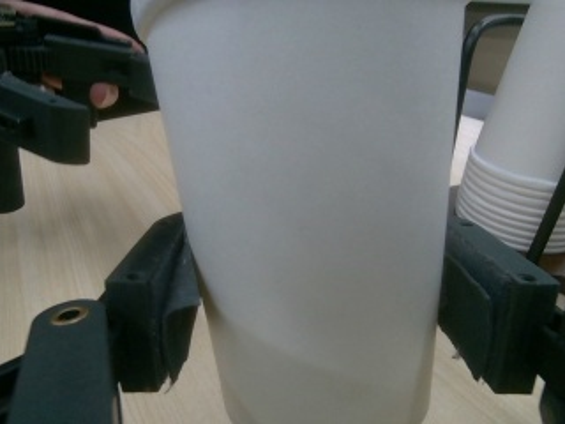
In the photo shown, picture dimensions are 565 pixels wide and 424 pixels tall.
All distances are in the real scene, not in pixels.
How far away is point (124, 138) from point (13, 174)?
213 mm

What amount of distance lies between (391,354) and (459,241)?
2.7 cm

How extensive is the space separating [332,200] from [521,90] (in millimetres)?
193

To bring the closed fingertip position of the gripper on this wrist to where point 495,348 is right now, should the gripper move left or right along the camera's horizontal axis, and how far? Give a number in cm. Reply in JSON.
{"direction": "right", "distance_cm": 3.0}

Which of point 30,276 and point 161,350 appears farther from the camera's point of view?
point 30,276

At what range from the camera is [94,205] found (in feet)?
0.99

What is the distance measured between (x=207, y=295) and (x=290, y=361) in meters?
0.02

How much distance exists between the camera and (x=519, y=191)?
21.0 centimetres

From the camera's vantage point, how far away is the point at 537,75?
19.2 cm

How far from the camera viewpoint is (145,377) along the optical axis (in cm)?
6.5

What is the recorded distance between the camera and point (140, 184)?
1.089 ft

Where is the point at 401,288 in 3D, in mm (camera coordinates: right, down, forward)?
(21, 13, 67)

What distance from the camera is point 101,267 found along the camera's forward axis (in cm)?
23.7

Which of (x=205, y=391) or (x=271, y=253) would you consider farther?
(x=205, y=391)

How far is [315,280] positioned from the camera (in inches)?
2.45

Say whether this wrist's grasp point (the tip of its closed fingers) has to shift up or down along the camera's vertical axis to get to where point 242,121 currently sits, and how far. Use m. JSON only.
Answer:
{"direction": "up", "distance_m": 0.020}

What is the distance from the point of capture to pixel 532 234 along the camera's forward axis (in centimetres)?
21.6

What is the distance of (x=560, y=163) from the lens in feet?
0.64

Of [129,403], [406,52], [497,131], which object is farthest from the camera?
[497,131]

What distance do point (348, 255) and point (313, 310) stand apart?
1.1 centimetres

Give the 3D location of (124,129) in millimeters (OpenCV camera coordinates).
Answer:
(-189, -98, 453)

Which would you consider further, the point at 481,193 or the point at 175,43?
the point at 481,193

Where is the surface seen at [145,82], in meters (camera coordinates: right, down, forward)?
(-0.078, -0.074, 0.218)

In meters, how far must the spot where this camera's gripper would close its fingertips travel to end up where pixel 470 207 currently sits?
0.17

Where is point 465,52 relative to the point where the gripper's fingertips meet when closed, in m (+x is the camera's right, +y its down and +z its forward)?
(0.092, -0.093, 0.095)

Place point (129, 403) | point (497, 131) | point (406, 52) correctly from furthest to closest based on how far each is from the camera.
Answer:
point (497, 131)
point (129, 403)
point (406, 52)
